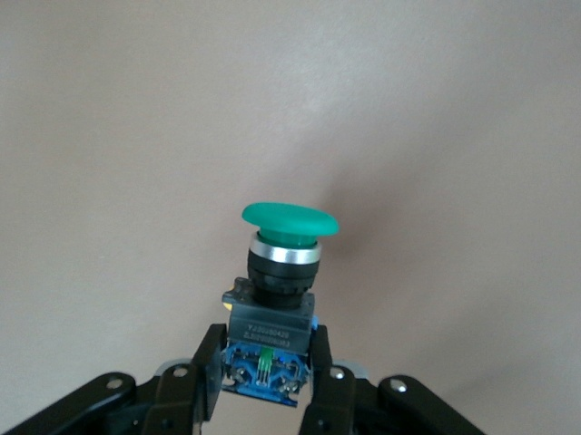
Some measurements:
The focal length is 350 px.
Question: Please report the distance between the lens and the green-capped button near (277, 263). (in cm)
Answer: Around 13.8 centimetres.

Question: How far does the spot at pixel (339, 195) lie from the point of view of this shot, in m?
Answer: About 0.312 metres from the camera.

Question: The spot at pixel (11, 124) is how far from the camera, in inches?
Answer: It's 12.9 inches away.

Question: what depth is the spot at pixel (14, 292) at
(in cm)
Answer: Maybe 37.2 centimetres.

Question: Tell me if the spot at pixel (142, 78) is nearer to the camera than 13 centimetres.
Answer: No

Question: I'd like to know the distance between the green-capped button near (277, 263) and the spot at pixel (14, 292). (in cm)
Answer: Roughly 38.0 centimetres in a straight line.

